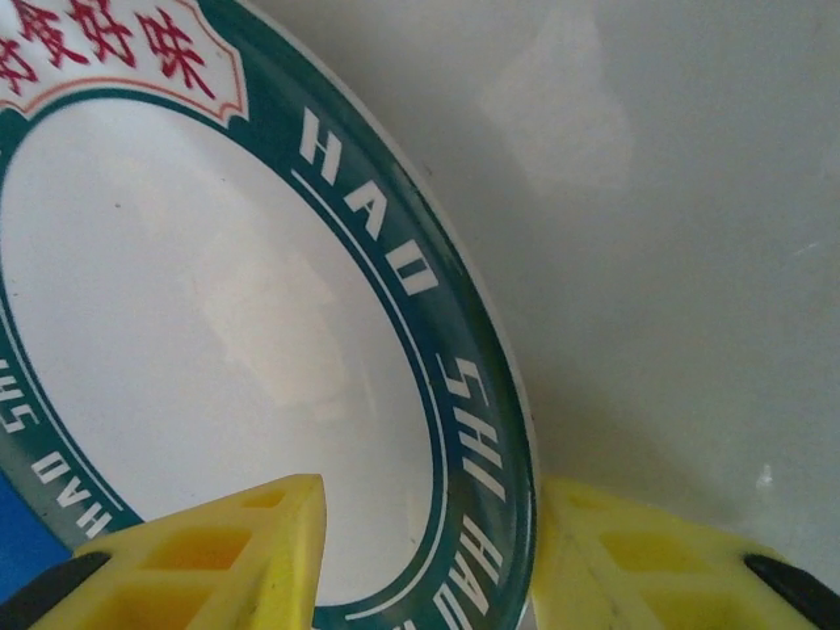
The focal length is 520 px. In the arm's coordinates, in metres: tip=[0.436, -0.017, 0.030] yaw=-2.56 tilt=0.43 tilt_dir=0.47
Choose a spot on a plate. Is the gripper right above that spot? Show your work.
Plate: at (240, 295)
Where the gripper would land: (433, 485)
Offset right in the picture ≈ -0.045 m
Offset up in the picture ≈ 0.030 m
Picture right, in the arm's axes = (cos(yaw), sin(yaw)) = (cos(-2.56), sin(-2.56)) = (-0.836, -0.549)
Picture up, in the arm's axes = (-sin(yaw), cos(yaw)) = (0.549, -0.836)
Move = offset right × picture right + offset up × picture up = -0.045 × (-0.836, -0.549) + 0.030 × (0.549, -0.836) = (0.054, 0.000) m
New position = tip + move = (0.436, -0.017) + (0.054, 0.000) = (0.490, -0.017) m
Length of the move = √(0.054² + 0.000²) = 0.054 m
Lined up (within 0.02 m)? 0.054 ≥ 0.02, so no
